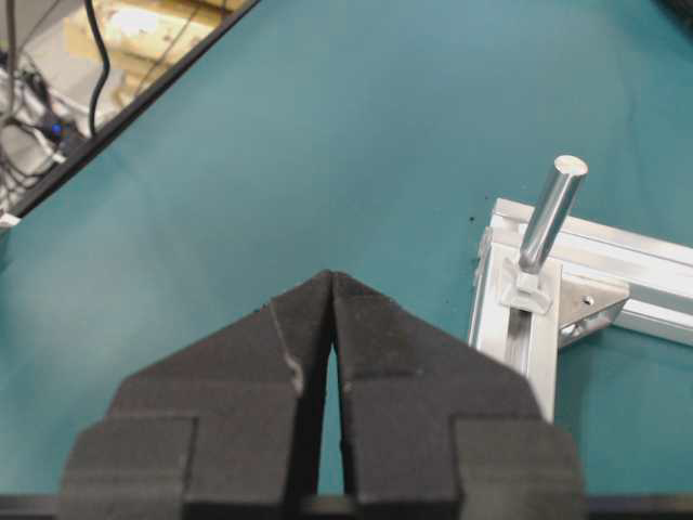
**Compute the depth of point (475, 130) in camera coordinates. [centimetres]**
It's roughly 39.8 cm from the lens.

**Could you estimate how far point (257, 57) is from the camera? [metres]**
Roughly 0.428 m.

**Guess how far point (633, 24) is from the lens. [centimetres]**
I'd estimate 51.0 cm.

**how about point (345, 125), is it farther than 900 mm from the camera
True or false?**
False

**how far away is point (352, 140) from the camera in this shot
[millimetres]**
Approximately 381 mm.

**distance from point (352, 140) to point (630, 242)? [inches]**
Estimated: 6.0 in.

